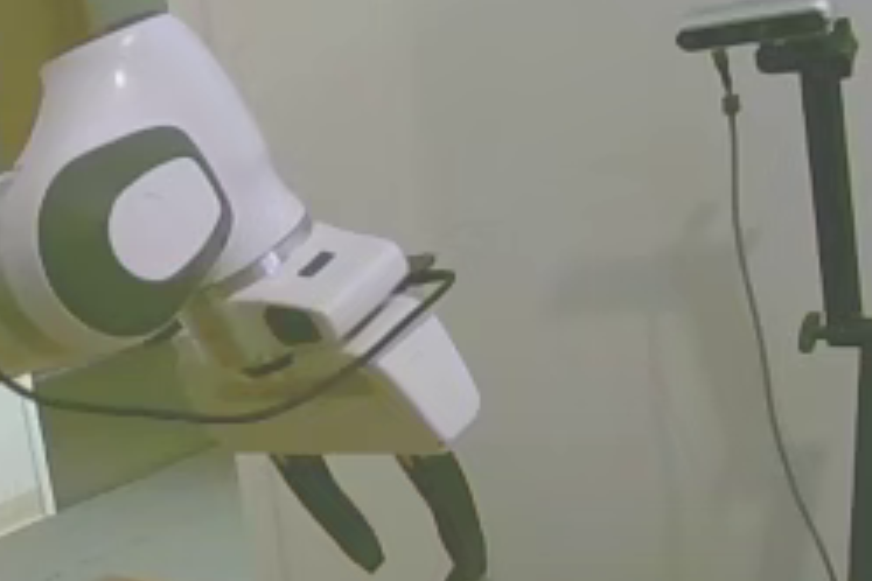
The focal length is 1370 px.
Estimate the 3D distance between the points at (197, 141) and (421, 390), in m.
0.162
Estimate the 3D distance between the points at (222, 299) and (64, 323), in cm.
10.4
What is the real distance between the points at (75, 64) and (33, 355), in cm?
13.8
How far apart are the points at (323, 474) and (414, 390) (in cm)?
15.5
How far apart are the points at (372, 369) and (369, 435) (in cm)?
6.1
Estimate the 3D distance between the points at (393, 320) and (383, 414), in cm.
5.3
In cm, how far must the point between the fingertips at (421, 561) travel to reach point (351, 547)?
4.5
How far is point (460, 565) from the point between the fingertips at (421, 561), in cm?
5.0
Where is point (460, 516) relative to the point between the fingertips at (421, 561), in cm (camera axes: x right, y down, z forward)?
1.7, -3.0, -5.5
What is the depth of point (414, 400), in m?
0.672
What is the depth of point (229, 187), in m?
0.673
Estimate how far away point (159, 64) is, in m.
0.651
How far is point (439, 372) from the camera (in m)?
0.680
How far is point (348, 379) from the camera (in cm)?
70.6
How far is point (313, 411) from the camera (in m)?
0.741
